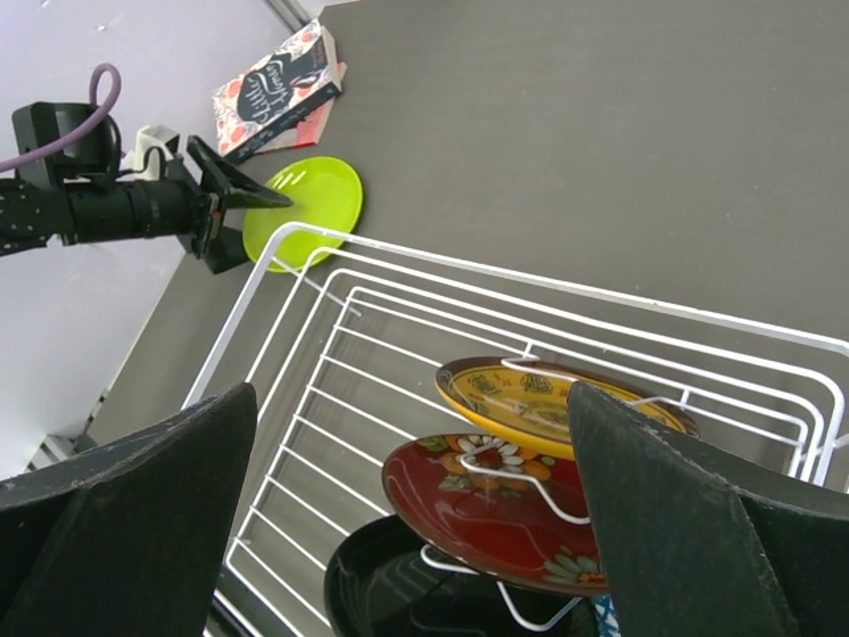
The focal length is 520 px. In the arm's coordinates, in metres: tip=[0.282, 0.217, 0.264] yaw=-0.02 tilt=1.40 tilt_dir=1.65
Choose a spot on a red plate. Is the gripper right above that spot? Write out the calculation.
Red plate: at (491, 523)
Going straight down, the gripper lands at: (572, 497)
Offset right in the picture ~ -0.031 m
Offset up in the picture ~ -0.018 m
Picture right, in the arm's axes = (cos(yaw), sin(yaw)) = (cos(-0.02), sin(-0.02)) = (1.000, -0.020)
Picture up, in the arm's axes = (-sin(yaw), cos(yaw)) = (0.020, 1.000)
Move = offset right * picture right + offset up * picture up = -0.031 * (1.000, -0.020) + (-0.018) * (0.020, 1.000) = (-0.031, -0.017) m
Target = tip + move = (0.282, 0.217) + (-0.031, -0.017) = (0.251, 0.200) m
Length of the move = sqrt((-0.031)**2 + (-0.017)**2) = 0.035 m
Lined up (within 0.02 m)? 0.035 >= 0.02, so no
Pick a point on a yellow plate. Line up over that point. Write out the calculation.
Yellow plate: at (514, 404)
Going straight down, the gripper lands at: (572, 497)
Offset right in the picture ~ -0.024 m
Offset up in the picture ~ 0.053 m
Picture right, in the arm's axes = (cos(yaw), sin(yaw)) = (cos(-0.02), sin(-0.02)) = (1.000, -0.020)
Picture up, in the arm's axes = (-sin(yaw), cos(yaw)) = (0.020, 1.000)
Move = offset right * picture right + offset up * picture up = -0.024 * (1.000, -0.020) + 0.053 * (0.020, 1.000) = (-0.023, 0.053) m
Target = tip + move = (0.282, 0.217) + (-0.023, 0.053) = (0.259, 0.270) m
Length of the move = sqrt((-0.023)**2 + 0.053**2) = 0.058 m
Lined up already (within 0.02 m)? 0.058 >= 0.02, so no
